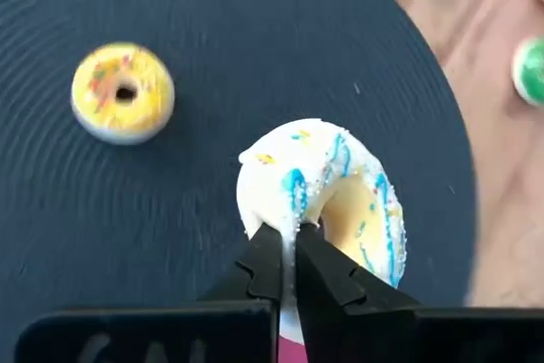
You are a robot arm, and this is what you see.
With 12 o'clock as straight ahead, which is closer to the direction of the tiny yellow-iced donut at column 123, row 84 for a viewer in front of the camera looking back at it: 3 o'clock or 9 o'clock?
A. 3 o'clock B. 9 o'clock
A
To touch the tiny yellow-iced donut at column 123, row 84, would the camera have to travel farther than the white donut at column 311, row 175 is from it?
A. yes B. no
A
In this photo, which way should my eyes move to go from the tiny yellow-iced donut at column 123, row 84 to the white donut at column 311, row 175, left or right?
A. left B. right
B
